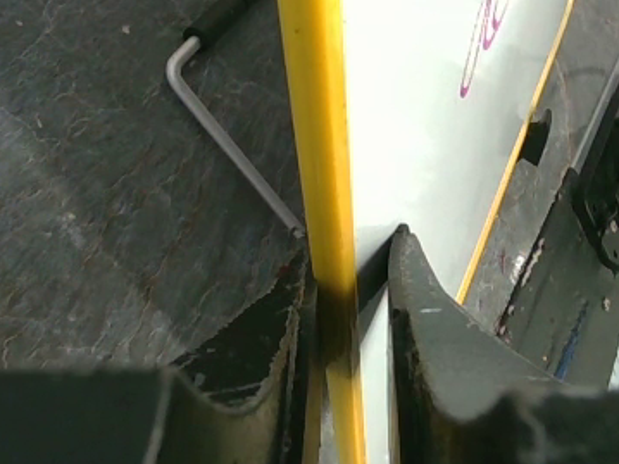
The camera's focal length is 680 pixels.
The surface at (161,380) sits 0.036 m from the camera.
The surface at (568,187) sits 0.438 m from the camera.
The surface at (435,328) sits 0.101 m from the camera.
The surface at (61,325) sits 0.192 m from the camera.
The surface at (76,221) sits 0.198 m from the camera.
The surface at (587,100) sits 0.487 m from the camera.
